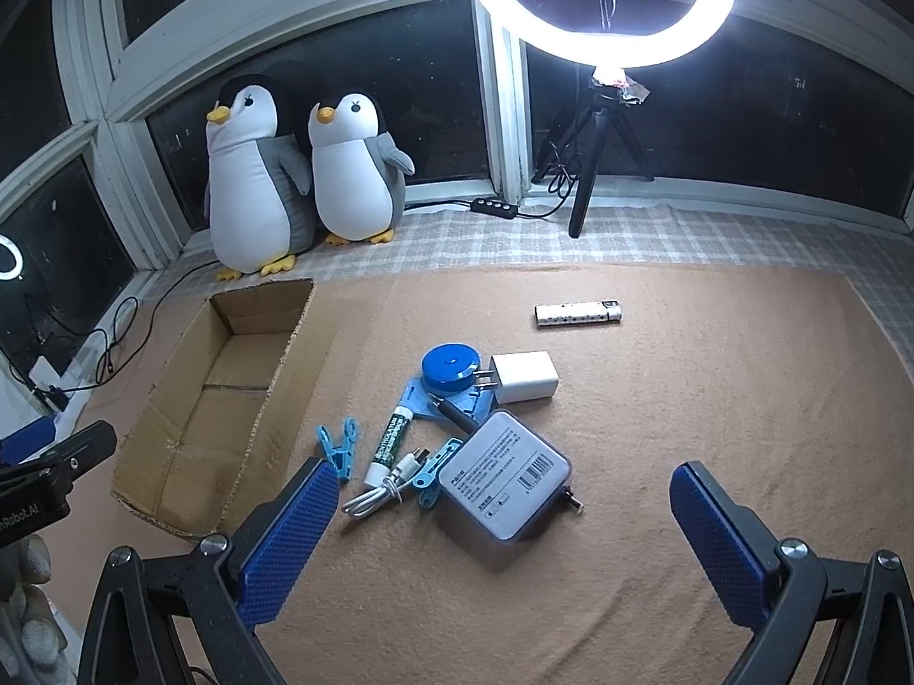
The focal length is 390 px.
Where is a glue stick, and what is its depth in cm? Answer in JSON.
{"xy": [391, 442], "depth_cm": 28.1}
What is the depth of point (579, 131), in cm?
43.0
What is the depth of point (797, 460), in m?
0.247
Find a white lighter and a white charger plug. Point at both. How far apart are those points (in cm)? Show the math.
White lighter: at (579, 312), depth ~ 36.3 cm
White charger plug: at (527, 378), depth ~ 29.5 cm
Offset in the image plane ~ 7.7 cm
Depth offset = 36.3 - 29.5 = 6.8 cm
Total distance = sqrt(offset in the image plane**2 + depth offset**2) = sqrt(7.7**2 + 6.8**2) = 10.3 cm
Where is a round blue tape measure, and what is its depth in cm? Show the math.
Pixel: (448, 367)
Edges: (420, 370), (478, 370)
Apparent span = 478 - 420 = 58 px
Physical span ~ 4.8 cm
Depth = focal length * physical span / apparent span = 390 * 4.8 / 58 = 32.3 cm
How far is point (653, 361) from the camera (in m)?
0.330
